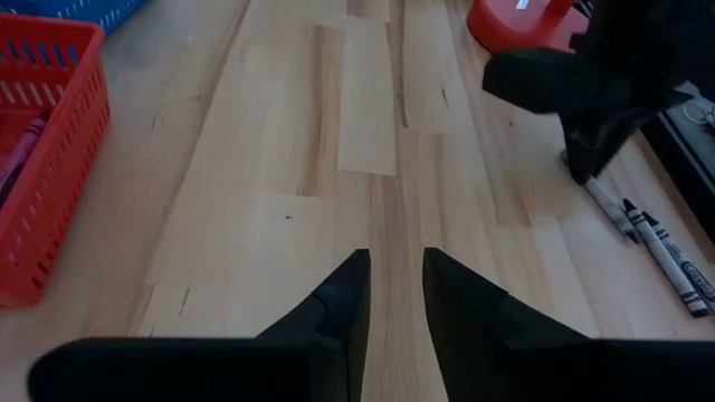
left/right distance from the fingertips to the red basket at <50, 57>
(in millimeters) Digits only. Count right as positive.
-186
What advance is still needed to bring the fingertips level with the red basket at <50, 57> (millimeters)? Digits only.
121
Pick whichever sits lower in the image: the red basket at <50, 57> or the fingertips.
the fingertips
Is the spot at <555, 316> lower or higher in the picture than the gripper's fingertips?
lower
